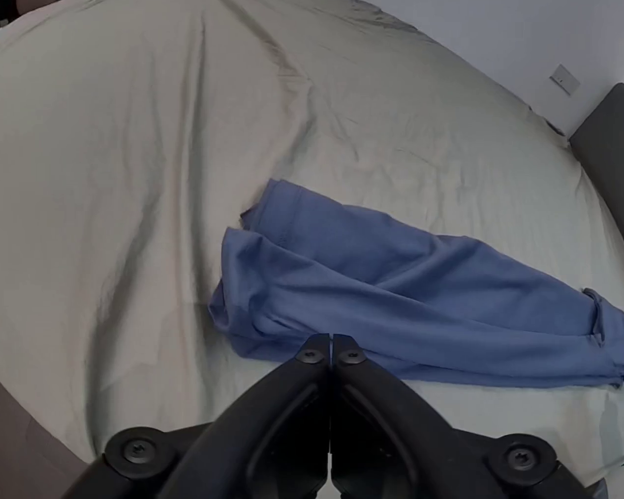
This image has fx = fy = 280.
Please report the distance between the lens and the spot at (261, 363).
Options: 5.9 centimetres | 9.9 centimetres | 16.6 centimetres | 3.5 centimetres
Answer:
16.6 centimetres
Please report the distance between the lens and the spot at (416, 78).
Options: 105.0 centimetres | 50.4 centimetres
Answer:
50.4 centimetres
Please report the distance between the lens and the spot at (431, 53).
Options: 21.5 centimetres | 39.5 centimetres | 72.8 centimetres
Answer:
72.8 centimetres
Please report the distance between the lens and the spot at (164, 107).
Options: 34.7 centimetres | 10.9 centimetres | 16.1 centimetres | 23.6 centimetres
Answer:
23.6 centimetres
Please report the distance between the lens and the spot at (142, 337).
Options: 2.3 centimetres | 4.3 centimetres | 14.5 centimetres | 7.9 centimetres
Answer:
14.5 centimetres
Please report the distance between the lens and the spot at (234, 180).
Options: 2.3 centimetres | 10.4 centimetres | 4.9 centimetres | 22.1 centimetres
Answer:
22.1 centimetres
